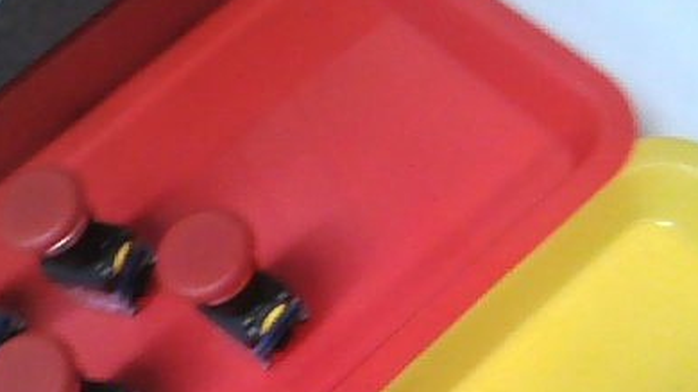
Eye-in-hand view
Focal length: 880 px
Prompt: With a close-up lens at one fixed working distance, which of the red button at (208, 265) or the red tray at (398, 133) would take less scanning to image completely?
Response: the red button

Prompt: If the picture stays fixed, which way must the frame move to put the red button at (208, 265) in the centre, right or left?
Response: left

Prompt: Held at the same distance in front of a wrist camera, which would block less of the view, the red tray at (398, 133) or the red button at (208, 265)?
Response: the red button

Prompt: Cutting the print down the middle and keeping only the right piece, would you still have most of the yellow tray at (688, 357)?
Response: yes

